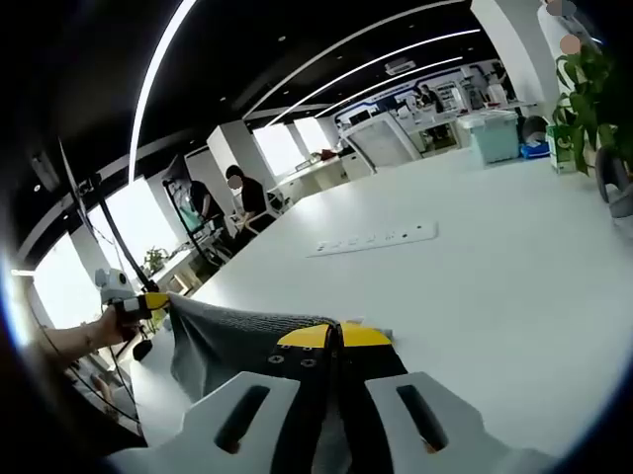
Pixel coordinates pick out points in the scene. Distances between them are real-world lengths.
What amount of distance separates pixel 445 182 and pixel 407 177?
18.6 centimetres

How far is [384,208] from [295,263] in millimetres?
260

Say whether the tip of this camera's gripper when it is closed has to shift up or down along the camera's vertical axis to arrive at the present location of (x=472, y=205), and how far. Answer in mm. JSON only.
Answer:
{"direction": "up", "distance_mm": 101}

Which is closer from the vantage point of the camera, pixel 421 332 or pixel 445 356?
pixel 445 356

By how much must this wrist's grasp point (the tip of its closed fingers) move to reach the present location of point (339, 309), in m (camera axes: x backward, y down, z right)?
(-0.151, 0.057, 0.005)

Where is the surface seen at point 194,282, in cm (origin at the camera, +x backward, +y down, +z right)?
(-254.6, 78.4, -197.2)

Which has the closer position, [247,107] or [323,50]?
[323,50]

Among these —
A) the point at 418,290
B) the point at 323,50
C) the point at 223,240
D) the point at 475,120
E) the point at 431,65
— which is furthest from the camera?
the point at 431,65

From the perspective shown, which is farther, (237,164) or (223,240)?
(237,164)

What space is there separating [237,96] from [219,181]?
2049 millimetres

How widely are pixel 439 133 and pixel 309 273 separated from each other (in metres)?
4.768

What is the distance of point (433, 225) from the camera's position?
0.348 meters

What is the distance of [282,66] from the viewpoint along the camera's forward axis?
9.081 ft

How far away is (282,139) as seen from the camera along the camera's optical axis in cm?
526.9

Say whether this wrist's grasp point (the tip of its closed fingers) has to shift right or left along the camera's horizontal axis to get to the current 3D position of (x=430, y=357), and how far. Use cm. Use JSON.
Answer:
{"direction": "right", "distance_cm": 8.5}

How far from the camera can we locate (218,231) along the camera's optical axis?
6.753 feet

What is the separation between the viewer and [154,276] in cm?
200.0

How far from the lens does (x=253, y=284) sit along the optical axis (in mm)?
476

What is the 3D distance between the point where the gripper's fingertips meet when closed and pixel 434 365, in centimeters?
11.2

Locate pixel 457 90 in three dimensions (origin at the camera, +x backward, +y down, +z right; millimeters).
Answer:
(-2221, -2155, 1988)

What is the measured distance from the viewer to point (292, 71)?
3086 millimetres

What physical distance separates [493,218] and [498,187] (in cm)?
13.2

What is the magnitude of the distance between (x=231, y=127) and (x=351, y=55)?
9.878ft

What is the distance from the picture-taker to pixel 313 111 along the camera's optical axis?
5.172 m

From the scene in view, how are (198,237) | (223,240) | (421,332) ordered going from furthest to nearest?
(223,240), (198,237), (421,332)

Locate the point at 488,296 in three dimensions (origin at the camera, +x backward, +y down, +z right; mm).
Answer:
(-170, 73, 174)

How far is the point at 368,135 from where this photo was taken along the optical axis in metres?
1.043
